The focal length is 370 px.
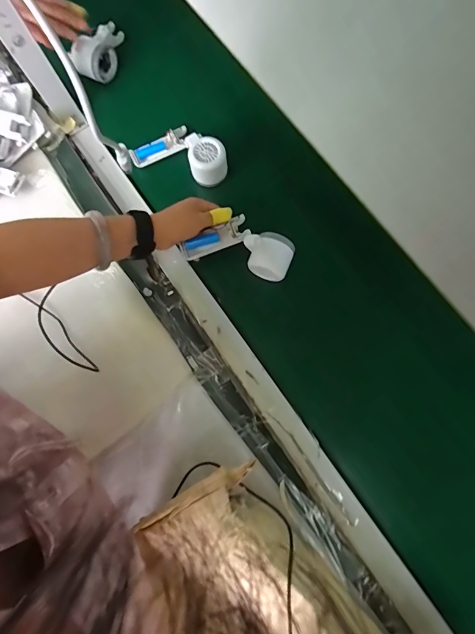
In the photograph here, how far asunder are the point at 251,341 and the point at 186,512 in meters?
0.30

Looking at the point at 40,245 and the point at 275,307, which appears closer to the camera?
the point at 40,245

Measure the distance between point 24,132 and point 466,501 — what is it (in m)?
0.90

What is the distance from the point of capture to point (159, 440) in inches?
20.66

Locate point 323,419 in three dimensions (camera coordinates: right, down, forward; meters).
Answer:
(0.184, 0.220, 0.784)

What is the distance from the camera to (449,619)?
44.6cm

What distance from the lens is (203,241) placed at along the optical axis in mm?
540

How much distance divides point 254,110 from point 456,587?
0.83m

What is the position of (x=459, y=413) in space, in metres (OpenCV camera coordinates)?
(0.394, 0.171, 0.649)

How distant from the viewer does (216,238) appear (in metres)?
0.54

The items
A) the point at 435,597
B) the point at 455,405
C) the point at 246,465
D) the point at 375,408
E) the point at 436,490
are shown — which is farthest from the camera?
the point at 375,408

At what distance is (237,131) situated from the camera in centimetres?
73.4

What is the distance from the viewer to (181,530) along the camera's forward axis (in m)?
0.40

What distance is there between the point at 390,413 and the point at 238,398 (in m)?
0.37

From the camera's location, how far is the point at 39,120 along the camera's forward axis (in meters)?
0.60

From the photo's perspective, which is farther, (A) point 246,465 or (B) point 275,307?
(B) point 275,307

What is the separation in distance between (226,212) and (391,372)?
1.614ft

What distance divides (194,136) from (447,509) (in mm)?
698

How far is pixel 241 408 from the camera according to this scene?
0.53 m

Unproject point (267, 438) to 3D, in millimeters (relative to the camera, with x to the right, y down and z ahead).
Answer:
(42, 172, 517)

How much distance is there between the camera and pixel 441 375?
0.70m

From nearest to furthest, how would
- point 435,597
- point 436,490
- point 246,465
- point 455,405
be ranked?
point 246,465
point 435,597
point 436,490
point 455,405

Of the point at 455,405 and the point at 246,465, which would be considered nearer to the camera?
the point at 246,465
